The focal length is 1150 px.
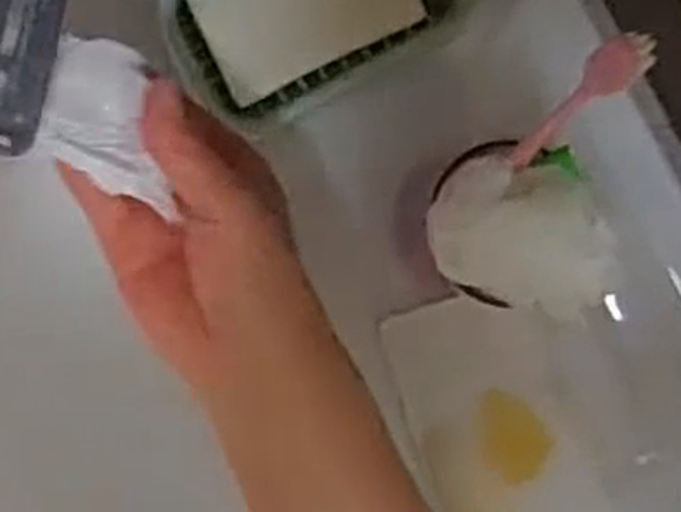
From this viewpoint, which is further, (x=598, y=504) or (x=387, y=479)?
(x=598, y=504)

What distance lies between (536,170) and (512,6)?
12.9 centimetres

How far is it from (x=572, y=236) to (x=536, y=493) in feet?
0.537

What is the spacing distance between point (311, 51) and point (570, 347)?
188mm

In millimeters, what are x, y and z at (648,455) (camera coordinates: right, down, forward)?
(138, 89, 559)

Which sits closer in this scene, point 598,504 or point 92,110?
point 92,110

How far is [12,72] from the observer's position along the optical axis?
1.335ft

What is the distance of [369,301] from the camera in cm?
56.1

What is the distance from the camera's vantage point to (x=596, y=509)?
22.15 inches

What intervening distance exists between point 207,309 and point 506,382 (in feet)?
0.632

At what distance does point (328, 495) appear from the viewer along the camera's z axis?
1.396ft

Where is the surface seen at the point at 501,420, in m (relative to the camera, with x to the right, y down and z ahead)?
(0.074, 0.076, 0.573)

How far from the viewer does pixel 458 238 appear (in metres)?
0.467

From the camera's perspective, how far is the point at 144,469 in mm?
561

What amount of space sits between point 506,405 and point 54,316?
0.727 feet

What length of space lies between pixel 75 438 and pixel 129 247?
14.7cm

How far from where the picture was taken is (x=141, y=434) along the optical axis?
0.562 meters

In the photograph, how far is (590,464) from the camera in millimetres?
566

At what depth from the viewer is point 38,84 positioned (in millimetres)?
410

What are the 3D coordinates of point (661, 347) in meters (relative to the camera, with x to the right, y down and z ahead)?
(0.146, 0.040, 0.564)
